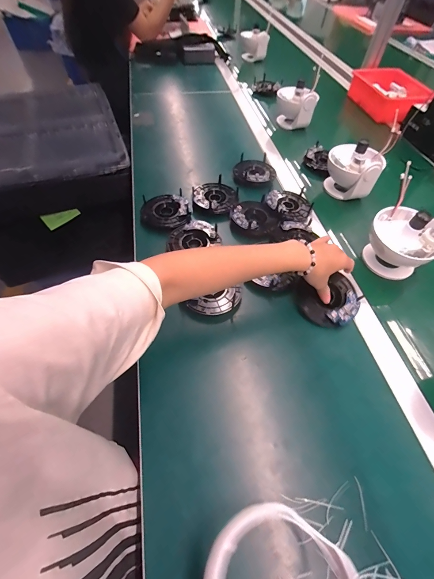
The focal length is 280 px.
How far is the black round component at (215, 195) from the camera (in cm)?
59.6
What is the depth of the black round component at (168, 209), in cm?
55.9
